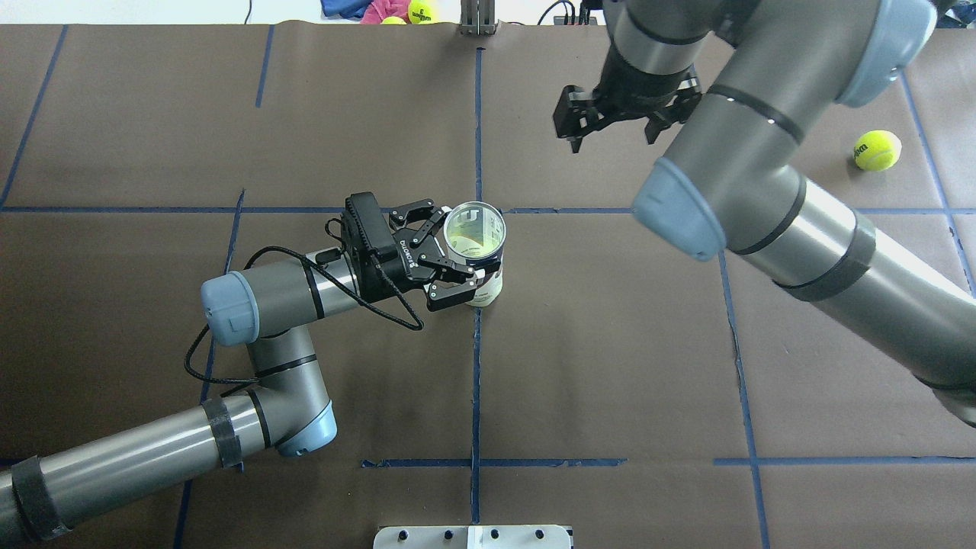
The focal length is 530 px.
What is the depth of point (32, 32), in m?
1.026
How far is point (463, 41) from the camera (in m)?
1.024
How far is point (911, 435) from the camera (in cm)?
77.7
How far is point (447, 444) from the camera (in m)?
0.764
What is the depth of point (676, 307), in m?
0.841
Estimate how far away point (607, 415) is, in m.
0.785
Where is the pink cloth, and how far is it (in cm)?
(377, 11), 115.7 cm
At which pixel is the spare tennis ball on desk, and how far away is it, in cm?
(419, 11), 112.2 cm
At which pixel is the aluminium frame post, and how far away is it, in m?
(477, 17), 0.990 m
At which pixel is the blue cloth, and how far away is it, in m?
(352, 9), 1.171 m
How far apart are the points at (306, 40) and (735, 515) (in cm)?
107.9
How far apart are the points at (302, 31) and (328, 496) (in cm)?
83.6
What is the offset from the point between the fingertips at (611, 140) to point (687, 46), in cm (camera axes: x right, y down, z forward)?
1.4, -2.3, -21.0
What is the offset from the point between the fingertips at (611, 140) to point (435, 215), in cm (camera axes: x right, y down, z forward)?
-21.4, 8.5, 3.6
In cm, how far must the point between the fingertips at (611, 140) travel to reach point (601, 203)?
27.0
